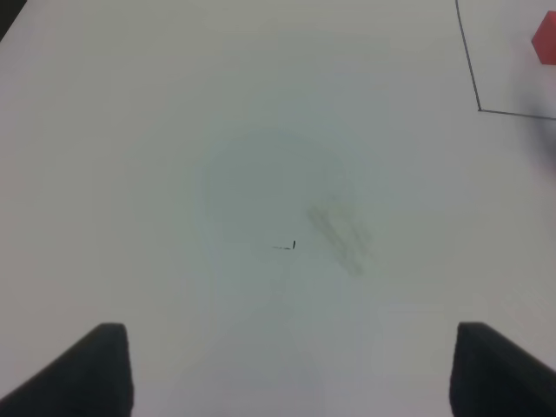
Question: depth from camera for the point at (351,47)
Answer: Approximately 23.4 in.

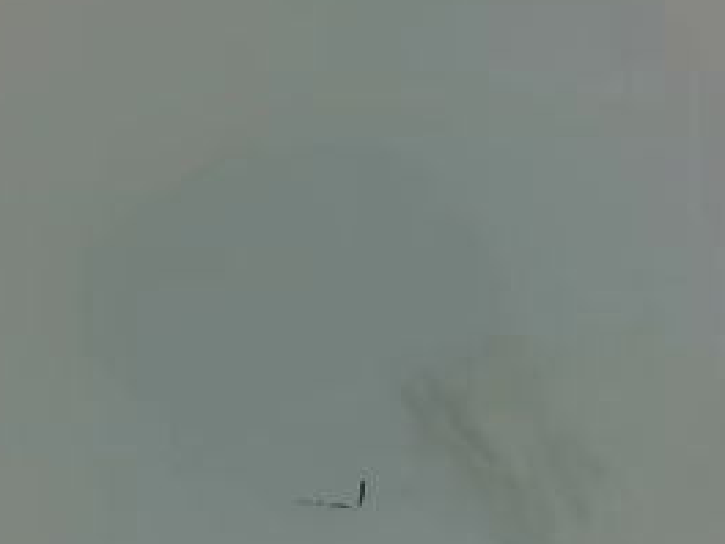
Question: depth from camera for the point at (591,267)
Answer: Approximately 18.8 in.

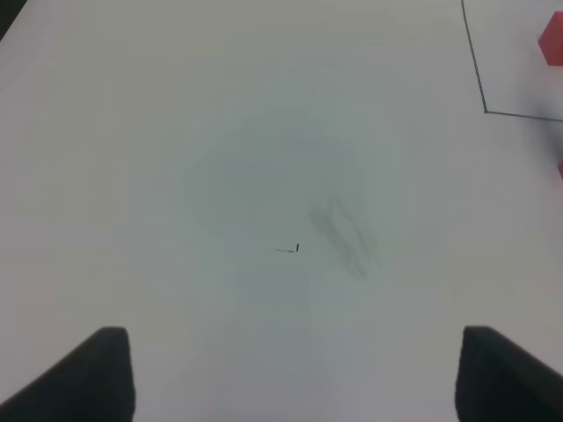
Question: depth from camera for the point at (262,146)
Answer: Approximately 19.1 in.

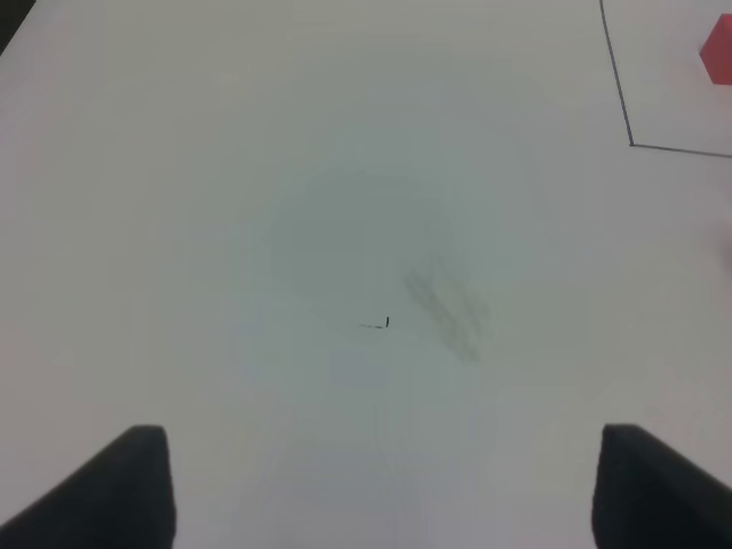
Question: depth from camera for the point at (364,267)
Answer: Approximately 17.4 in.

